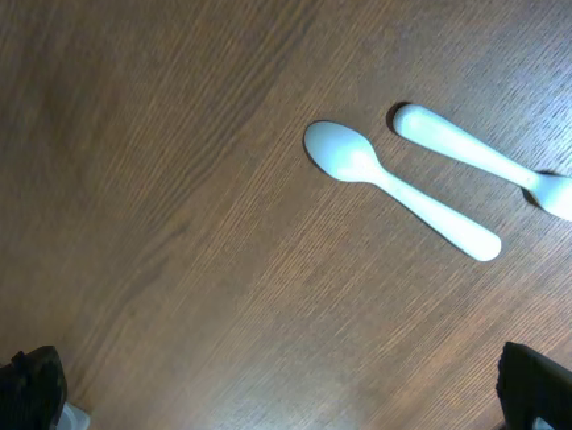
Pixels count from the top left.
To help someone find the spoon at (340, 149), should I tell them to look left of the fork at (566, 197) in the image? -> yes
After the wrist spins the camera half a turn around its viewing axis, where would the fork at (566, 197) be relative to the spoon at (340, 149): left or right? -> left
